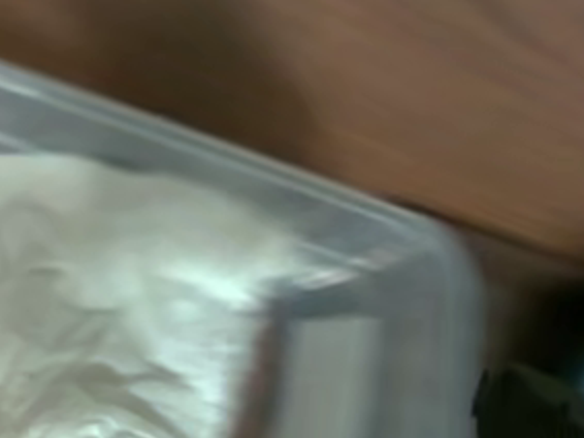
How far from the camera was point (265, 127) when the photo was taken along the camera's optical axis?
283 mm

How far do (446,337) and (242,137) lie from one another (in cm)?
13.0

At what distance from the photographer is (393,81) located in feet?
1.04

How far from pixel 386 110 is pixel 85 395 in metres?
0.18

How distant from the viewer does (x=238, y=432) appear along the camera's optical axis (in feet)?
0.81

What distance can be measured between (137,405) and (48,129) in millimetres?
89

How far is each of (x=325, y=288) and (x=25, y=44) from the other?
14.7 centimetres

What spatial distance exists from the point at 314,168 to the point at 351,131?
0.03 m

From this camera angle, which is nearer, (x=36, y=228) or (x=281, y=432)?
(x=36, y=228)

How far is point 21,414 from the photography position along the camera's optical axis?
0.613 ft

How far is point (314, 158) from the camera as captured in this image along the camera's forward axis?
0.29 m

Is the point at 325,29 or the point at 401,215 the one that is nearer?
the point at 401,215

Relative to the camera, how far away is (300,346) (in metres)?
0.24

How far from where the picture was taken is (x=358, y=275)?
0.672 feet

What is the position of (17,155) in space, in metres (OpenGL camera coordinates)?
(-0.079, 0.018, -0.182)

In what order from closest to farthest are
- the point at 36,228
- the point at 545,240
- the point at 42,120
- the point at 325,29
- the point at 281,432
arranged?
the point at 42,120 → the point at 36,228 → the point at 281,432 → the point at 325,29 → the point at 545,240

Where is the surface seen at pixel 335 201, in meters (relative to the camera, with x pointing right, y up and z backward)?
(0.010, 0.005, -0.173)

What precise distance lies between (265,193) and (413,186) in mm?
147

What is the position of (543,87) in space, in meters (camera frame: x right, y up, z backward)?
(0.122, 0.066, -0.354)

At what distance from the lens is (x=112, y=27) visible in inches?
10.38

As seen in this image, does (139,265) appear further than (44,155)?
Yes

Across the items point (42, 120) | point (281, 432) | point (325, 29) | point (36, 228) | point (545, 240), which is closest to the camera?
point (42, 120)

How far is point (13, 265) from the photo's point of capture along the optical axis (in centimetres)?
19.2
